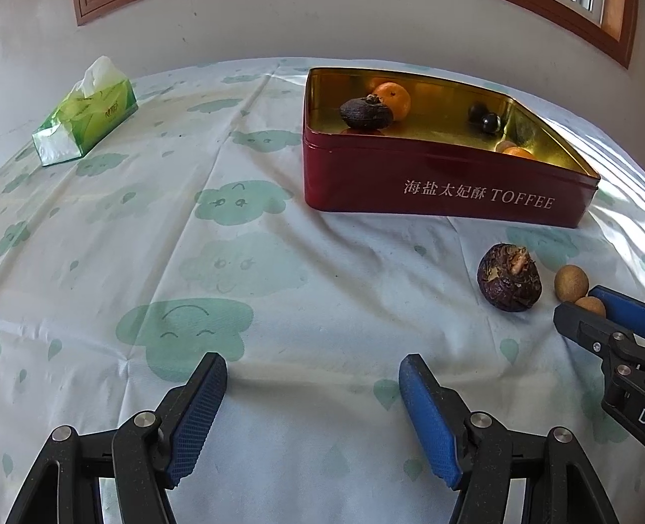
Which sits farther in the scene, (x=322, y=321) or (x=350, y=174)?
(x=350, y=174)

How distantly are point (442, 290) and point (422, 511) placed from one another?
0.105m

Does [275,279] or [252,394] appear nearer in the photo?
[252,394]

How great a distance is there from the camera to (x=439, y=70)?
1.571 feet

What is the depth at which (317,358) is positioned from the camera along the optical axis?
0.408 feet

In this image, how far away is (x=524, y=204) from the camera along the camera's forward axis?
18.0 cm

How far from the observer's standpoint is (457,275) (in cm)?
15.6

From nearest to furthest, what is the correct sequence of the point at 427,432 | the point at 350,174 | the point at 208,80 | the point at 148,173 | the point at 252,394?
the point at 427,432, the point at 252,394, the point at 350,174, the point at 148,173, the point at 208,80

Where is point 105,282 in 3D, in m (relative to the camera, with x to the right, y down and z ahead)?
(-0.126, 0.010, 0.147)

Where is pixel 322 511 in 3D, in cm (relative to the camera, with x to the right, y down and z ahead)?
(0.1, 8.7, 8.2)

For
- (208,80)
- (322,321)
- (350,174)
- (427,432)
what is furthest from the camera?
(208,80)

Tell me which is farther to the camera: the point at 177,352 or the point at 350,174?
the point at 350,174

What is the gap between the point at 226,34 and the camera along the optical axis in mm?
550

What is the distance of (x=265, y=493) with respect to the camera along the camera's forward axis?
0.086 m

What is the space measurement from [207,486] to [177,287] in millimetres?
98

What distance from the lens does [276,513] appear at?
8.1 cm

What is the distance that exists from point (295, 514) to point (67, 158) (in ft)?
1.340

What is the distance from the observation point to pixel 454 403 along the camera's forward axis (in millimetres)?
80

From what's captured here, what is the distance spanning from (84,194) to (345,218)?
22.9 centimetres

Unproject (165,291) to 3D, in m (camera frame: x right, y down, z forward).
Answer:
(-0.081, 0.015, 0.144)

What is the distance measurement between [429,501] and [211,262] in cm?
15.3

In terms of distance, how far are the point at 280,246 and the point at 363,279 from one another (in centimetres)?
4.9

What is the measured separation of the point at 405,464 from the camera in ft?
0.304
